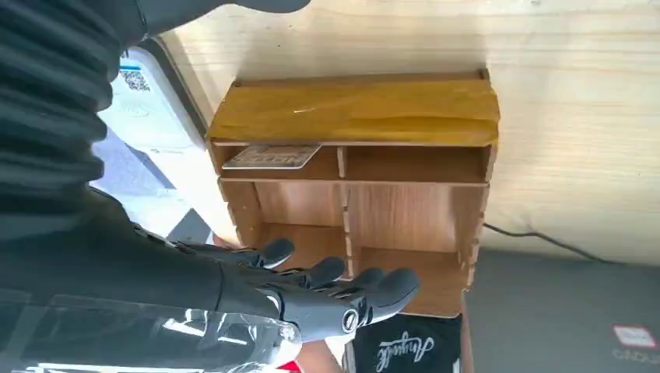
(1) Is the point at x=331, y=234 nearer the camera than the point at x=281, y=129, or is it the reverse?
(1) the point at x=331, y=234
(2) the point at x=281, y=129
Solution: (2) the point at x=281, y=129
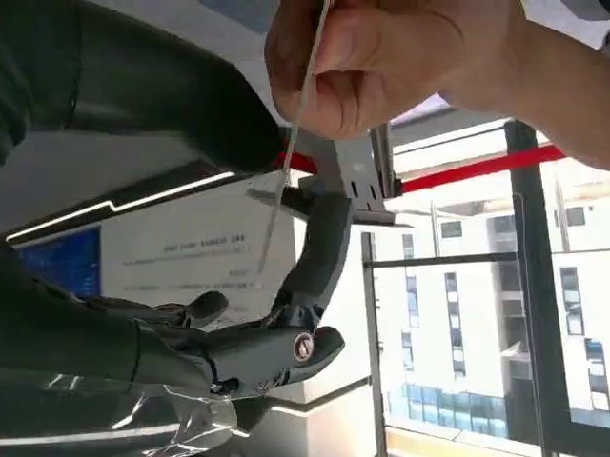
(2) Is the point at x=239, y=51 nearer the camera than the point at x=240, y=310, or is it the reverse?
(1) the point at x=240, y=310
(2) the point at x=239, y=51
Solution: (2) the point at x=239, y=51
